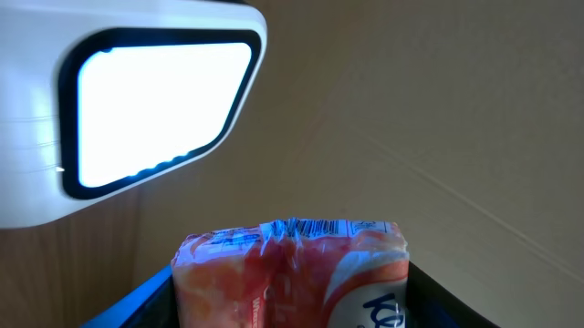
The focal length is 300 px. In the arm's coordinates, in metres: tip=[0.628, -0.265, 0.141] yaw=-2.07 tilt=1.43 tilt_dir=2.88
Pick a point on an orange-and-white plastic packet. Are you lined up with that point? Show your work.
Orange-and-white plastic packet: at (292, 268)
Spot straight below the gripper: (55, 142)
Offset right in the image: about 0.009 m
Offset up in the image: about 0.016 m (as if seen from straight overhead; perspective puts the point's pixel below the landing spot)
Image right, in the arm's axes = (cos(yaw), sin(yaw)) = (cos(-2.07), sin(-2.07)) = (-0.479, -0.878)
Image up, in the arm's axes = (-sin(yaw), cos(yaw)) = (0.878, -0.479)
Move = offset right * image right + offset up * image up = 0.009 * (-0.479, -0.878) + 0.016 * (0.878, -0.479) = (0.010, -0.016) m
New position = tip + move = (0.628, -0.265) + (0.010, -0.016) = (0.638, -0.281) m
Distance to move = sqrt(0.010^2 + (-0.016)^2) = 0.019 m
Lined up (within 0.02 m)? 0.019 < 0.02, so yes
